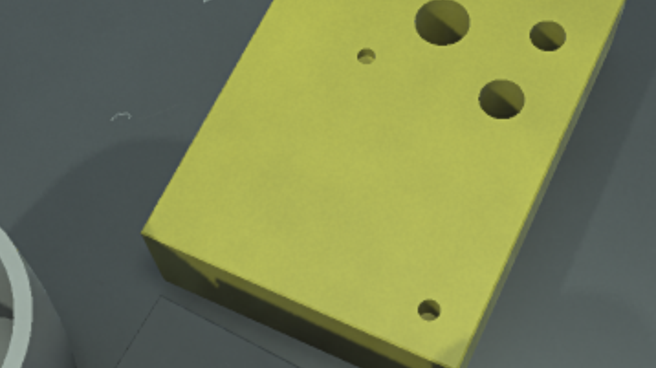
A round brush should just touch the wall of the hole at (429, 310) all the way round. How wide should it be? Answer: around 0.5 centimeters
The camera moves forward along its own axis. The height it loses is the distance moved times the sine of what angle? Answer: around 65 deg
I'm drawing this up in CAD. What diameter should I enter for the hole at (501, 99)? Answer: around 1.1 centimeters
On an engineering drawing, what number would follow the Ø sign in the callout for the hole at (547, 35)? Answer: around 0.9 centimeters
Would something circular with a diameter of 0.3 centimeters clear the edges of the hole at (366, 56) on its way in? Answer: yes
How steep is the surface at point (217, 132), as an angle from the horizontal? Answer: around 0 deg
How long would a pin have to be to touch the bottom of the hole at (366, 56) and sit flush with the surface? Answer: around 0.3 centimeters
